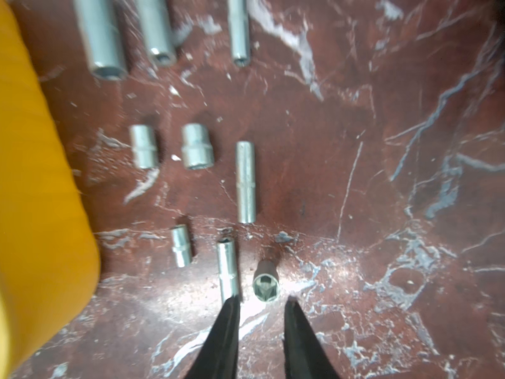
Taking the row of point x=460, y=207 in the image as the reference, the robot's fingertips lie below it.
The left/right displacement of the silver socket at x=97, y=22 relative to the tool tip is 4 inches left.
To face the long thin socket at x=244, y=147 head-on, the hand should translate 0 inches left and 2 inches up.
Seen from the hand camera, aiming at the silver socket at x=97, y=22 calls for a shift up.
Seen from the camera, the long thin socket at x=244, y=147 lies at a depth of 5 inches.
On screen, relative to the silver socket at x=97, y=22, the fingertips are lower.
